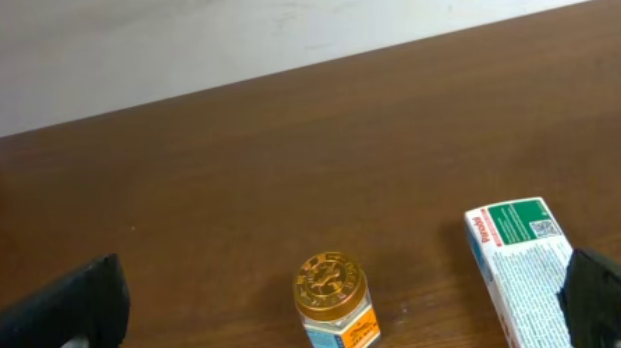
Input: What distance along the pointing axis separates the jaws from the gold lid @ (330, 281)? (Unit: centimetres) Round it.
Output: 11 cm
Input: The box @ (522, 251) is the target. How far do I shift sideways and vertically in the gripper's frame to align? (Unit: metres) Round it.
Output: right 0.10 m, down 0.11 m
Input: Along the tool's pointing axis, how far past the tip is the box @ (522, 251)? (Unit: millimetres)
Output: 127 mm
